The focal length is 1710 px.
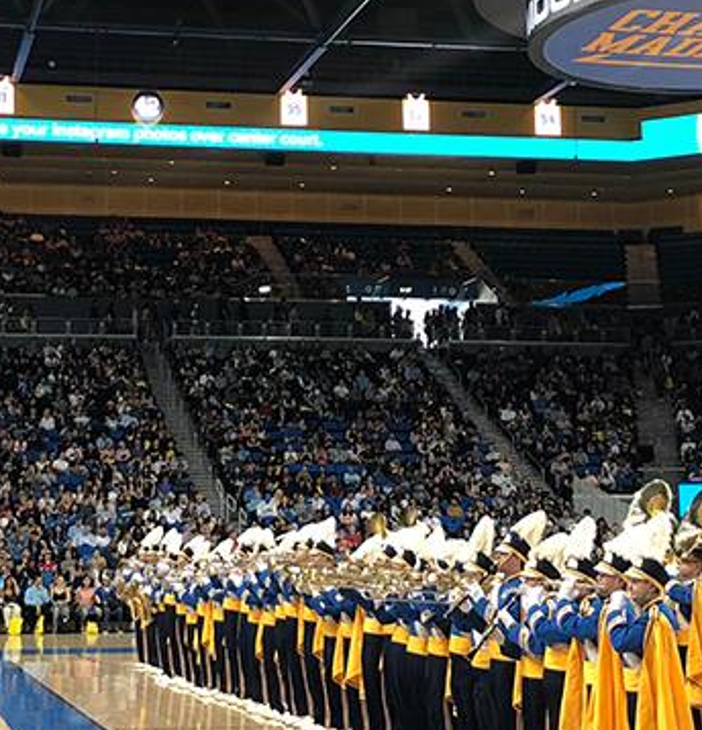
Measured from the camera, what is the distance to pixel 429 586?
12921 millimetres

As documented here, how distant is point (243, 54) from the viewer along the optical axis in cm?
3808

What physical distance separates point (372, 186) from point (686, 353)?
9.22 meters

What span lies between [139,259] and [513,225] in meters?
10.0

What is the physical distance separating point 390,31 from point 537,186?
10687 millimetres

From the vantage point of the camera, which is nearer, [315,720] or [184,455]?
[315,720]

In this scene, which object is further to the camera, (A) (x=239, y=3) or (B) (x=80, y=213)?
(B) (x=80, y=213)

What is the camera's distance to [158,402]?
3795 cm

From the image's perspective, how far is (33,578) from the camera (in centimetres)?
3118

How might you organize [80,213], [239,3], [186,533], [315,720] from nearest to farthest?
[315,720] → [186,533] → [239,3] → [80,213]

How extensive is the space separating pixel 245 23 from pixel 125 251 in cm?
862

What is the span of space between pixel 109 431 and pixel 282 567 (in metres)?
20.7

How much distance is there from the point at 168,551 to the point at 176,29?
41.3ft

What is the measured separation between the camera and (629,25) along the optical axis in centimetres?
1426

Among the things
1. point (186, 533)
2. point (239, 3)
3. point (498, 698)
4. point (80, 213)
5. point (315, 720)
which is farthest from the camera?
point (80, 213)

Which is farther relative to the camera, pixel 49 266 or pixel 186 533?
pixel 49 266

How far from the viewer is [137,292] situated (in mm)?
40784

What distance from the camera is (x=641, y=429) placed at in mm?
40212

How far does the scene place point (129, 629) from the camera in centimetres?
3155

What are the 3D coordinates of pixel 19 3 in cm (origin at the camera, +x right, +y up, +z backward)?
(-582, 634, -2966)

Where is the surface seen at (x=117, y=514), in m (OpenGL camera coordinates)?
(-4.44, -2.83, -33.02)

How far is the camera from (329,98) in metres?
39.5

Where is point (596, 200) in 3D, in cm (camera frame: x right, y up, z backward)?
(654, 437, -4522)
